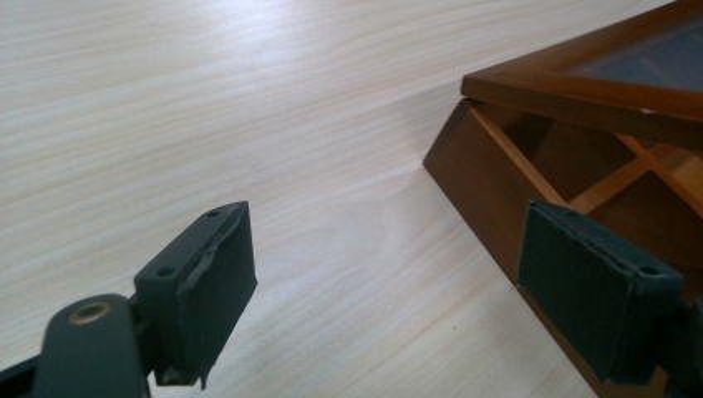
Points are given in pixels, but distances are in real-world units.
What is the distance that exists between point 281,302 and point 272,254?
0.074ft

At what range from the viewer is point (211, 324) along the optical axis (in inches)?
2.87

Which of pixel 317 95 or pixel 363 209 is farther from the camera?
pixel 317 95

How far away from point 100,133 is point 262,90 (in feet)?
0.283

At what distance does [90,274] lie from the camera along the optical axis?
0.487ft

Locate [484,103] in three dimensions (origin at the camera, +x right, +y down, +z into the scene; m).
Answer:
(0.060, -0.043, 0.163)

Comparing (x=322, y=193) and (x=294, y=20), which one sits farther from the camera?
(x=294, y=20)

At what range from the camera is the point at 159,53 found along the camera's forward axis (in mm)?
211

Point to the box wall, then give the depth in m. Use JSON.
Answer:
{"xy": [488, 189], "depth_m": 0.169}

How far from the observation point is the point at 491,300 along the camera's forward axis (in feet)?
0.574

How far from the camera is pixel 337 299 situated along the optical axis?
0.532 feet

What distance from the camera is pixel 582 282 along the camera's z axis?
0.073 meters

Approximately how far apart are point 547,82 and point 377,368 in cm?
13.9

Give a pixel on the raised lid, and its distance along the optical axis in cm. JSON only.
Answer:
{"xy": [582, 87], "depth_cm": 13.9}

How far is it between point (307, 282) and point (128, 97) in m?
0.140

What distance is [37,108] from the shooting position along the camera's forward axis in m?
0.180

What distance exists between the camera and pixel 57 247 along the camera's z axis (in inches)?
5.95

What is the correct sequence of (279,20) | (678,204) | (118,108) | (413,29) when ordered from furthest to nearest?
(413,29), (279,20), (118,108), (678,204)

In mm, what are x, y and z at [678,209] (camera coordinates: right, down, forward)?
(141, 4, 154)
